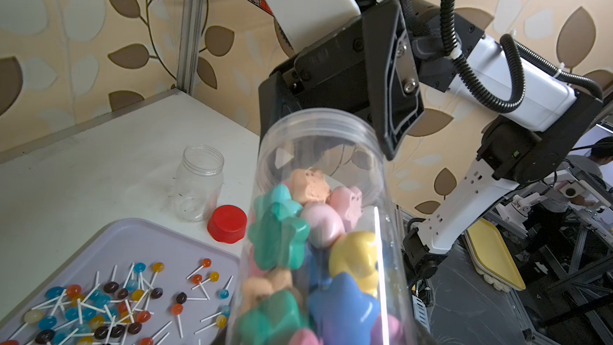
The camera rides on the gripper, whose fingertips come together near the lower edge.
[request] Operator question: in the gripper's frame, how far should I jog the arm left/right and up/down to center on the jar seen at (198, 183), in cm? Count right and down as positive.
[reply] [-21.3, 7.1]
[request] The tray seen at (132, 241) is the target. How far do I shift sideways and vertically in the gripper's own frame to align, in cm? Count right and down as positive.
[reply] [-31.0, 14.2]
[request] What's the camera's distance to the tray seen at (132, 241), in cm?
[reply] 37.9
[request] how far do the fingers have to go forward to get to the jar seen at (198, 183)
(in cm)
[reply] 30.0
